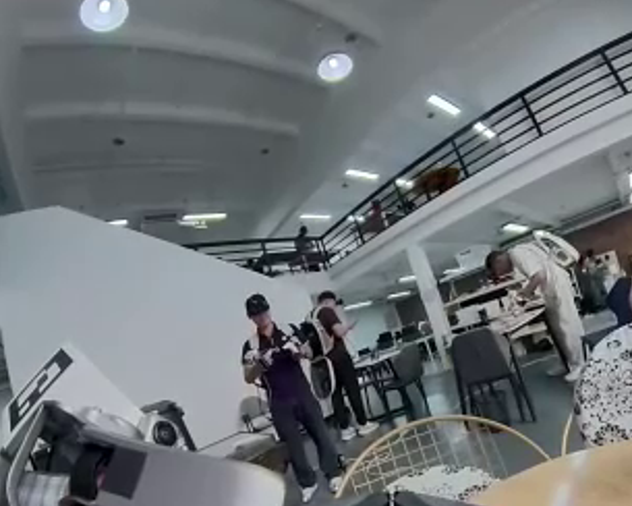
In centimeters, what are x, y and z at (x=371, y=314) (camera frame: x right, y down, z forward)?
(104.3, 113.6, 583.0)

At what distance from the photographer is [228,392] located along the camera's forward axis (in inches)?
132.26

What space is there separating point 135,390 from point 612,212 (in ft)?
24.46

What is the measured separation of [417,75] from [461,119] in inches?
41.58

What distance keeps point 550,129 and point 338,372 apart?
3.90m

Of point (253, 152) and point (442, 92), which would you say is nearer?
point (442, 92)

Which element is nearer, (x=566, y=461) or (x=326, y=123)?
(x=566, y=461)

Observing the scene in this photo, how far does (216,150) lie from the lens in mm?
5460

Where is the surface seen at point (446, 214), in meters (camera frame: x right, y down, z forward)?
(1.895, -0.637, 4.497)

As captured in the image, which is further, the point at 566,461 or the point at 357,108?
the point at 357,108

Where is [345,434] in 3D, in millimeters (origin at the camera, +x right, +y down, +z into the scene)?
(254, 1964, 3049)

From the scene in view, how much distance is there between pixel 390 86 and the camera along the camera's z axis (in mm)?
4667

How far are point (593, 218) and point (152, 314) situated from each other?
6937 millimetres

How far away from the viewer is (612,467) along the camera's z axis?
22.0 centimetres

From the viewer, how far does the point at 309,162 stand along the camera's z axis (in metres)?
5.87

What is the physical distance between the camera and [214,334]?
11.862 feet

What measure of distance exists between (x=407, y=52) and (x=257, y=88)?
214.0 centimetres

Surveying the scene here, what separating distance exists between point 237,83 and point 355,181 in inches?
104.76

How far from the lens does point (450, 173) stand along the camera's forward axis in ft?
15.46

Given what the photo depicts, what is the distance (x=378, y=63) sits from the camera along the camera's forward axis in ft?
14.46

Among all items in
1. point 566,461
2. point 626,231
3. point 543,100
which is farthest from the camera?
point 626,231

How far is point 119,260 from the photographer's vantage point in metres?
3.32

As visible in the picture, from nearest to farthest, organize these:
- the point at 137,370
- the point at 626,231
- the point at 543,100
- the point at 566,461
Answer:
the point at 566,461
the point at 137,370
the point at 543,100
the point at 626,231
